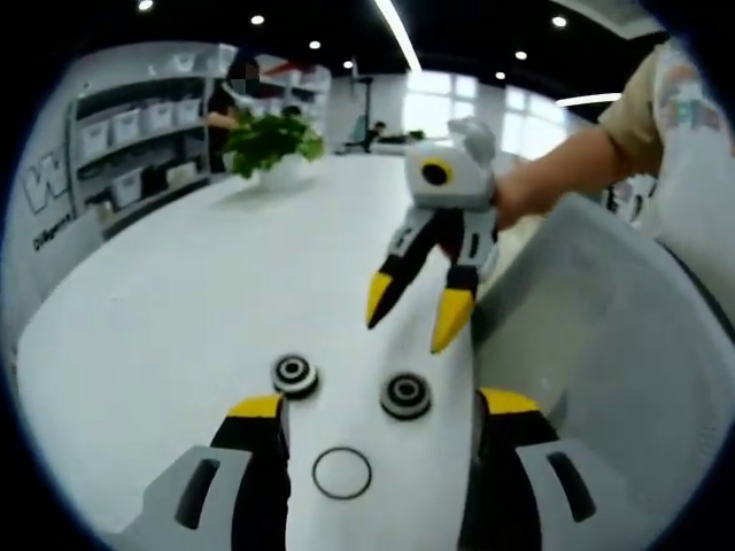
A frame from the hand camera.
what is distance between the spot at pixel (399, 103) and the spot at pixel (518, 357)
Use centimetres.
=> Close to 519.8 cm.
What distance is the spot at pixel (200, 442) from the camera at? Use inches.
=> Depth: 5.2 in.
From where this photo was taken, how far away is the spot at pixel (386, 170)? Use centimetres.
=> The depth is 108.5 cm.
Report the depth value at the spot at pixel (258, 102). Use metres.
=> Around 2.260 m.
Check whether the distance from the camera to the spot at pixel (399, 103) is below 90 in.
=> no
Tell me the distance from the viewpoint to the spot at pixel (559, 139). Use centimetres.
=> It's about 334.4 cm away.
